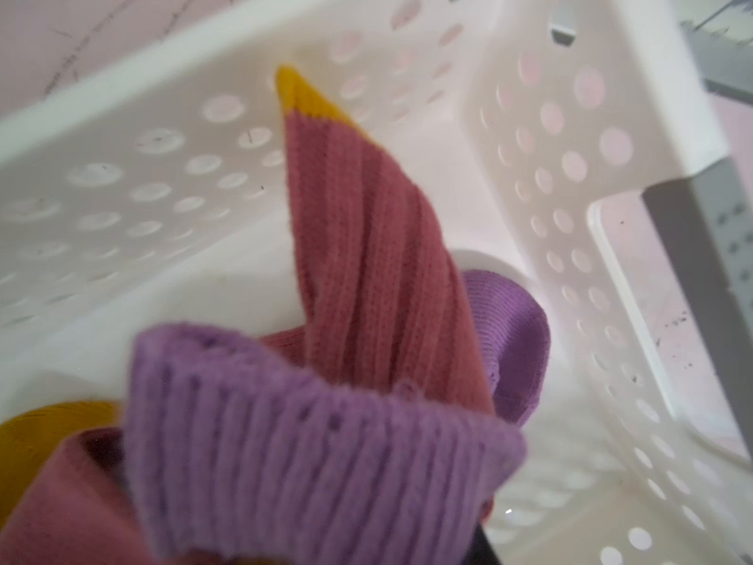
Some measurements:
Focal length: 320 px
Q: Before grasping the white basket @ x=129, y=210, does the gripper need to go left? Return a boolean.
A: true
Q: Would the hand remain short of the white basket following a 0.04 meters forward move along its axis? Return a boolean.
A: false
